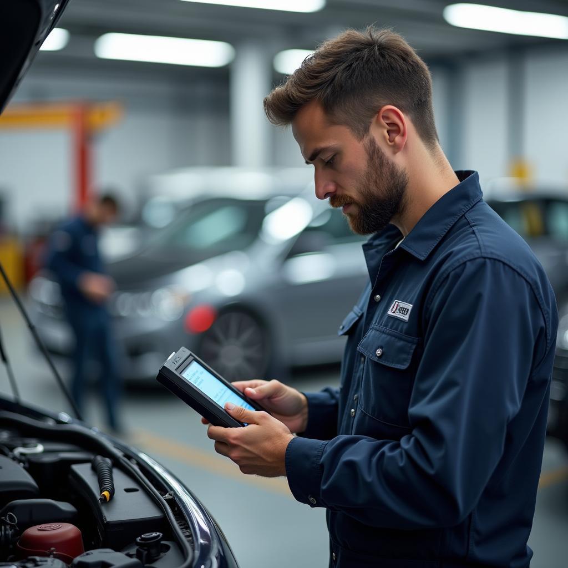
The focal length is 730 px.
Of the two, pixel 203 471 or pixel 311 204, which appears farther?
pixel 311 204

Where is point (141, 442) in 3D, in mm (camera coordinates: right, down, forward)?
(-911, 1014, 4652)

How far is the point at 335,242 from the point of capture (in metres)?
6.05

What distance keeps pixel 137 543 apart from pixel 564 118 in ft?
49.0

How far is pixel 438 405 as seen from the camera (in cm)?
114

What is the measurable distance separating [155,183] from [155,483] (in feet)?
37.5

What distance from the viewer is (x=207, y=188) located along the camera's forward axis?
11102 millimetres

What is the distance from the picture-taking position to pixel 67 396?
81.0 inches

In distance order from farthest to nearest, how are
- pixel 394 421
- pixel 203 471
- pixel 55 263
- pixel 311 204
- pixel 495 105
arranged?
1. pixel 495 105
2. pixel 311 204
3. pixel 55 263
4. pixel 203 471
5. pixel 394 421

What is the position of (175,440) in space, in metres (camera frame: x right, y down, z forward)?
(-0.70, 1.01, 4.70)

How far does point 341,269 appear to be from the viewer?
5.96 m

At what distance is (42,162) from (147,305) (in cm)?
1366

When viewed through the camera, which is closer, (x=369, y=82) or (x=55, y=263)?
(x=369, y=82)

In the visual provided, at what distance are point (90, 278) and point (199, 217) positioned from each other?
1714 mm

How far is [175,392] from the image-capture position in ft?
5.12

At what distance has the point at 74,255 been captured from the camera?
497cm

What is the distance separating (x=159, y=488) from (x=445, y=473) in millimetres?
833

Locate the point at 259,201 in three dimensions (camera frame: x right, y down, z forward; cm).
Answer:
(-20, -70, 619)

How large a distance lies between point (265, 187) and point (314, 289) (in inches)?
45.9

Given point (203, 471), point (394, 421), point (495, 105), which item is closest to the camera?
point (394, 421)

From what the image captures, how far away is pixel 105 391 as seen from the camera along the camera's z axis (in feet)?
15.6

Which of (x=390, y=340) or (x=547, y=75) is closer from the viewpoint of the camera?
(x=390, y=340)

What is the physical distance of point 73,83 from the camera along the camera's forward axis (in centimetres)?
1855
